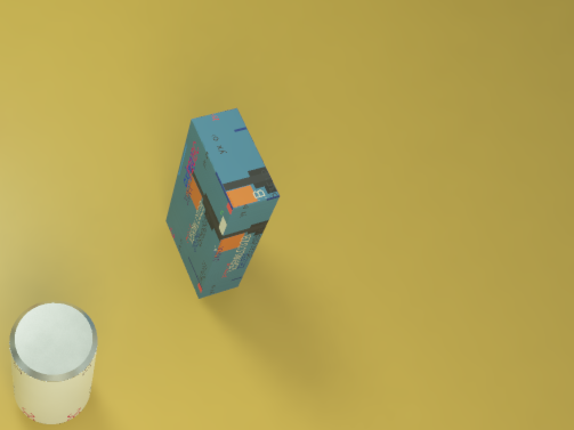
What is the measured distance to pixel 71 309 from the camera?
0.673m

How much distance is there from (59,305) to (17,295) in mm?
141

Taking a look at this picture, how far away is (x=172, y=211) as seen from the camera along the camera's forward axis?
83.8cm

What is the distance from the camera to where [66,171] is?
0.869m

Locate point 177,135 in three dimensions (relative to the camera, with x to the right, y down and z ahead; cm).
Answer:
(-11.4, -8.3, 92.2)

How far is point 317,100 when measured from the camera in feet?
3.240

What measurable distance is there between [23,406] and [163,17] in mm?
474

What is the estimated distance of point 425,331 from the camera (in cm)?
87.9

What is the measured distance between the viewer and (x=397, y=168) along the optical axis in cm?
96.8

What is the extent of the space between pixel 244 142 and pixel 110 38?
0.317 metres

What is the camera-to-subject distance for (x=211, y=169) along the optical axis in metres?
0.709

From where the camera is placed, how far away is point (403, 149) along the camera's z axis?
0.982 meters

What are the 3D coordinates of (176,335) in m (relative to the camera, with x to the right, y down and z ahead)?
(-0.102, 0.112, 0.813)
